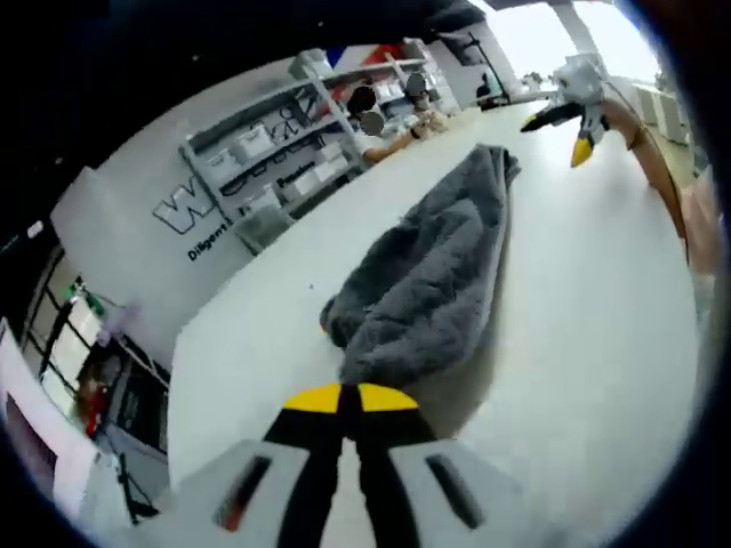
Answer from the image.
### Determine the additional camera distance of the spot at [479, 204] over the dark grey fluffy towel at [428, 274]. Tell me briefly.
by 91 mm

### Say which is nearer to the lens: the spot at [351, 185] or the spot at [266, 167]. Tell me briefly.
The spot at [351, 185] is the nearer one.

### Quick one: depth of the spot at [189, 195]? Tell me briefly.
It's roughly 1939 mm from the lens.

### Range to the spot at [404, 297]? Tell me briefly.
That's 202 mm.

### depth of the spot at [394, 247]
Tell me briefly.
Approximately 312 mm.

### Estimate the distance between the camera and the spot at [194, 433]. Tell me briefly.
Maybe 279 mm.

